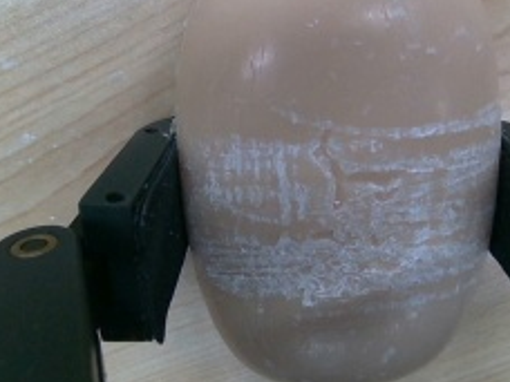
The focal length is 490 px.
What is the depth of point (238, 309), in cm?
7.7
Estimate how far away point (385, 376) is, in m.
0.081
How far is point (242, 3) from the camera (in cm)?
6.5
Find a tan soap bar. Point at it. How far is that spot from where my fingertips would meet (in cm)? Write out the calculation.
Where the fingertips would meet: at (327, 177), depth ≈ 11.4 cm
Tan soap bar: at (341, 112), depth ≈ 6.5 cm
Ahead = object depth − fingertip depth = 6.5 − 11.4 = -4.9 cm
Right of the fingertips ≈ -0.2 cm
Down from the fingertips ≈ -1.2 cm
Straight-line distance = √(ahead² + right² + down²) = √((-4.9)² + (-0.2)² + (-1.2)²) = 5.0 cm
